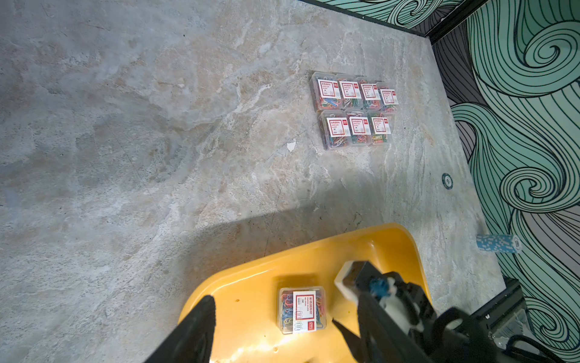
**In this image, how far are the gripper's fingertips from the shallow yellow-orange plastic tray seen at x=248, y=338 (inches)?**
8.9 in

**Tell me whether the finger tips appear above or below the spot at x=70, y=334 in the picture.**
above

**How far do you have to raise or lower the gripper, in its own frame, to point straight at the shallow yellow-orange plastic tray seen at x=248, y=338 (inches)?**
7.9 in down

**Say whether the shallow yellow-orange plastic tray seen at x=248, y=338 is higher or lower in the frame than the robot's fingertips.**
lower

